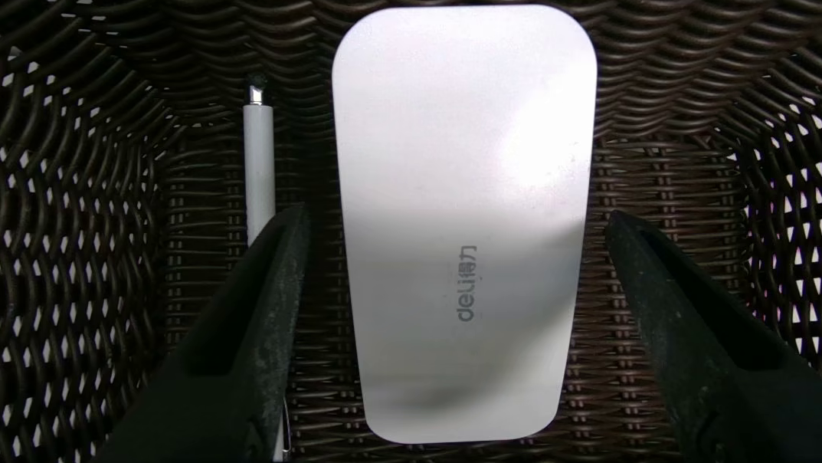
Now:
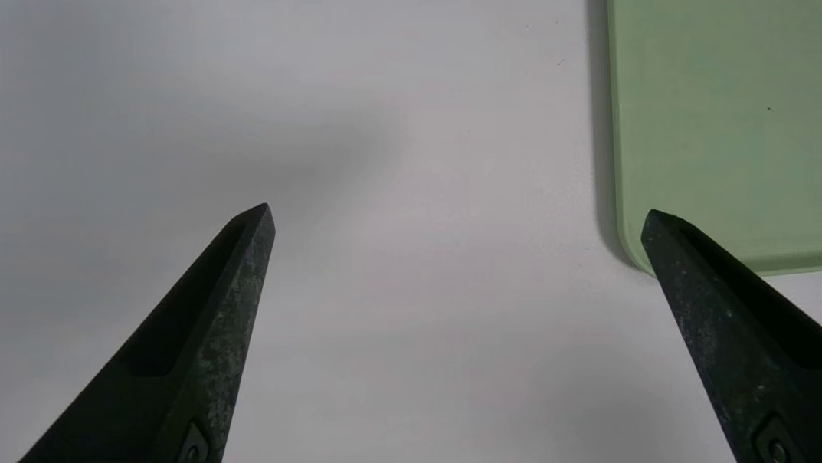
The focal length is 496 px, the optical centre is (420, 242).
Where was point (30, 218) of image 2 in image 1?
out of view
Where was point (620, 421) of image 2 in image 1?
out of view
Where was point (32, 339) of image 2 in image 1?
out of view
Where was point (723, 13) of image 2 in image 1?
out of view
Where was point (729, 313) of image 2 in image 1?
on the gripper
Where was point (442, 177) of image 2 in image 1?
out of view
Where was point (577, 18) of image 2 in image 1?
out of view
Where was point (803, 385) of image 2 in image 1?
on the gripper
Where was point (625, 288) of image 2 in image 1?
out of view
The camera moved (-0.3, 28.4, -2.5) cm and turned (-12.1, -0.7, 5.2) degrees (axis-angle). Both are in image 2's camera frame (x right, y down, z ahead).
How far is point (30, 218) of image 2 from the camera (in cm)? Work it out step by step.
Same point in image 1: out of view, so can't triangulate
Depth ≈ 24.4 cm
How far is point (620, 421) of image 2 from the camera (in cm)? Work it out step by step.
Same point in image 1: out of view, so can't triangulate
Depth ≈ 27.1 cm
